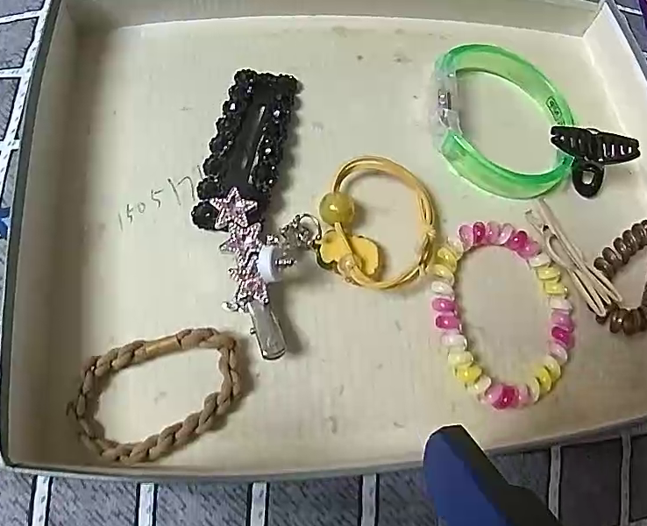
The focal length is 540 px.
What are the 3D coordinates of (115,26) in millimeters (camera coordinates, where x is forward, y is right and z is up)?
(238, -99, 120)

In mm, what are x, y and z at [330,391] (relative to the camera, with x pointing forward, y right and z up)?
(192, 3, -46)

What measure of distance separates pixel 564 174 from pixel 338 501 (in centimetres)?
16.6

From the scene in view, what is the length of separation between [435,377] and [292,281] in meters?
0.07

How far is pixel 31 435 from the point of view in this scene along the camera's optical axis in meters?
0.15

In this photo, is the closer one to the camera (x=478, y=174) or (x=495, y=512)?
(x=495, y=512)

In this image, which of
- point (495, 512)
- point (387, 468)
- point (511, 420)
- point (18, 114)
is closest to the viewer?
point (495, 512)

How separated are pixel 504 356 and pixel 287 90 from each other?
0.470 ft

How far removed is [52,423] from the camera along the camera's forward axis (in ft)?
0.55

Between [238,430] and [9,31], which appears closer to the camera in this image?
[238,430]

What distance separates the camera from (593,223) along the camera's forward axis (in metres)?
0.23

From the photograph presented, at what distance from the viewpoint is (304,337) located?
0.646ft

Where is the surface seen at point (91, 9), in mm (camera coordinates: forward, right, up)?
(224, -106, 125)

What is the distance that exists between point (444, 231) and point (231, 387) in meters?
0.10

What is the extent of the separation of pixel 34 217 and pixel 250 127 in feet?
0.31

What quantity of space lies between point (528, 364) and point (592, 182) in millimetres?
95

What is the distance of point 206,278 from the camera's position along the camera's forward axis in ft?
0.66

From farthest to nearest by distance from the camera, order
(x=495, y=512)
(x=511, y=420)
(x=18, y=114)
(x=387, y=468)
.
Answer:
1. (x=18, y=114)
2. (x=511, y=420)
3. (x=387, y=468)
4. (x=495, y=512)

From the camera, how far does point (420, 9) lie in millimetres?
258

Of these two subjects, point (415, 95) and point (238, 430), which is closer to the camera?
point (238, 430)

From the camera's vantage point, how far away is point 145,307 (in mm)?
193

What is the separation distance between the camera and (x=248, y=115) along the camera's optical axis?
21.9 cm

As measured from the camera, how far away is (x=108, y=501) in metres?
0.17
